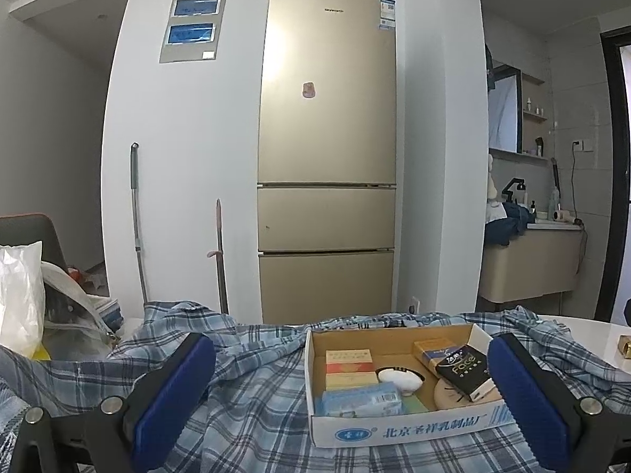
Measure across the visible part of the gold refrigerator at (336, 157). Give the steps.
Actual size: about 51.6 cm
Edges: (259, 156), (396, 158)
Size in the image = sqrt((396 - 259)^2 + (158 - 156)^2) = 137 px
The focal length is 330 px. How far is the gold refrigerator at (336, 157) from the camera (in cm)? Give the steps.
Distance from the camera = focal length * actual size / size in the image = 330 * 51.6 / 137 = 124.3 cm
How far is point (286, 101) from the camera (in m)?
1.102
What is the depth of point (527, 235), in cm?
149.8
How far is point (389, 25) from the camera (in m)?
1.135
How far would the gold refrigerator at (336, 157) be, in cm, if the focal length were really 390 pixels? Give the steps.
Distance from the camera = focal length * actual size / size in the image = 390 * 51.6 / 137 = 146.9 cm
